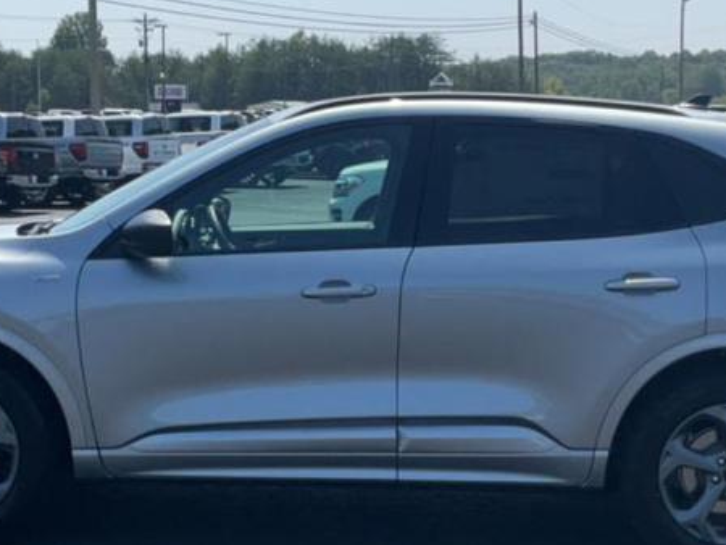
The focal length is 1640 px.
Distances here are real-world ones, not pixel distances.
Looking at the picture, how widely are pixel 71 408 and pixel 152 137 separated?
28.0 meters

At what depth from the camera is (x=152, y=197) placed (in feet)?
20.8

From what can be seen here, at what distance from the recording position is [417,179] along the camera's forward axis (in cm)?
634

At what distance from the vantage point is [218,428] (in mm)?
6236

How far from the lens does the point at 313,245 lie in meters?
6.29

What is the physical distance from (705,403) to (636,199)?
2.73 feet

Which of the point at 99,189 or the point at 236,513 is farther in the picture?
the point at 99,189

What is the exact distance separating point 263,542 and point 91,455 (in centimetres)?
83

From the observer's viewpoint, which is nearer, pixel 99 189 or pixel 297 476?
pixel 297 476

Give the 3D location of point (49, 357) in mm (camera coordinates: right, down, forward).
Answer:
(-1202, 324, 6249)

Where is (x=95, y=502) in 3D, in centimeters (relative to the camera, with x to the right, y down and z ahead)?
(-119, 103, 728)

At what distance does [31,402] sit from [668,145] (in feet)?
8.75

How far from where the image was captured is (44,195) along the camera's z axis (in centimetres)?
3049

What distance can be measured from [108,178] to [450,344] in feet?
84.5

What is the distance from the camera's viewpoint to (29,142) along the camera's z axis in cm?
2974

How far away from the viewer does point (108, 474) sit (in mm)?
6330

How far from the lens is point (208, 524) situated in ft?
22.7

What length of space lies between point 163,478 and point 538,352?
152 cm

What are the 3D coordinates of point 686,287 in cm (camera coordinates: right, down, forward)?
(121, 6, 617)

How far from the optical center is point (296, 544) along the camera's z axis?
21.7 feet
